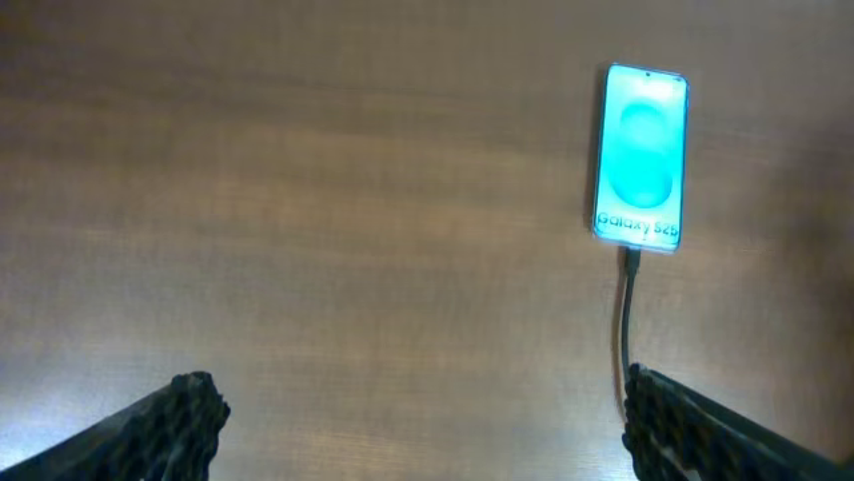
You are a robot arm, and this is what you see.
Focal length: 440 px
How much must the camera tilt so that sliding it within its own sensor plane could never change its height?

12 degrees

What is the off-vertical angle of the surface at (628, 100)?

88 degrees

